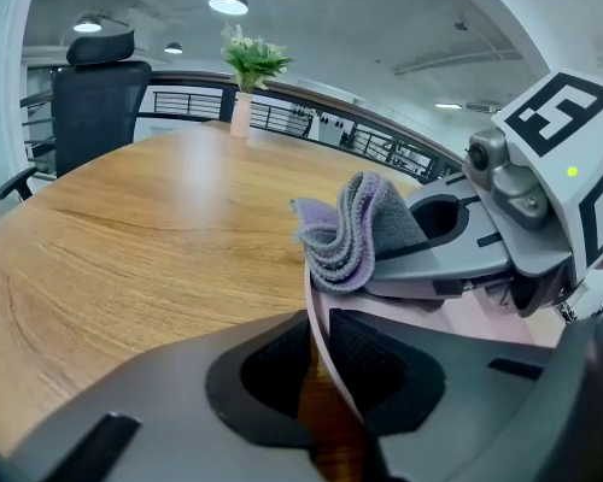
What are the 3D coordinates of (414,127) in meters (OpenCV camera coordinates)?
(3.619, -3.628, 4.513)

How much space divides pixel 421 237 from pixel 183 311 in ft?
0.518

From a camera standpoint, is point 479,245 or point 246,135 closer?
point 479,245

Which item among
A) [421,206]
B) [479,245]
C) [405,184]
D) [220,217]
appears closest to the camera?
[479,245]

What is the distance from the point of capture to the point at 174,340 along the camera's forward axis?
0.089 m

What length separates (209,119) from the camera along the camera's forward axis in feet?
2.507

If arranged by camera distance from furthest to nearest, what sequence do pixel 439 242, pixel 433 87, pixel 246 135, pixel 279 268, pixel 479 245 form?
pixel 433 87 → pixel 246 135 → pixel 279 268 → pixel 439 242 → pixel 479 245

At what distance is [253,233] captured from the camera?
179 millimetres

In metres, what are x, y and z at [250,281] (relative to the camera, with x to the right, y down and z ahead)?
(-0.039, 0.031, 0.136)

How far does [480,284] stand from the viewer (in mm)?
80

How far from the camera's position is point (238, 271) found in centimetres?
13.9

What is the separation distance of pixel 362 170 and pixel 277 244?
50.2 centimetres

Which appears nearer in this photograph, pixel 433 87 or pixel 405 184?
pixel 405 184

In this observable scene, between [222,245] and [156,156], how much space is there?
0.267 m

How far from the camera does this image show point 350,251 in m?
0.100

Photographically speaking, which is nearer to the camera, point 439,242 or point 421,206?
point 439,242

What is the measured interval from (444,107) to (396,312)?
712.7 centimetres

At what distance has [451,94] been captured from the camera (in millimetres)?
3038

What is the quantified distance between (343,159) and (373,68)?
215.42 inches

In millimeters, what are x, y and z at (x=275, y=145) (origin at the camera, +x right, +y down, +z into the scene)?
(-84, -295, 514)

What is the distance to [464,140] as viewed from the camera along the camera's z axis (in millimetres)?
3640

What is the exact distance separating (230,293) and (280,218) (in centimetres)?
10.9

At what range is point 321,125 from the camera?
5264mm
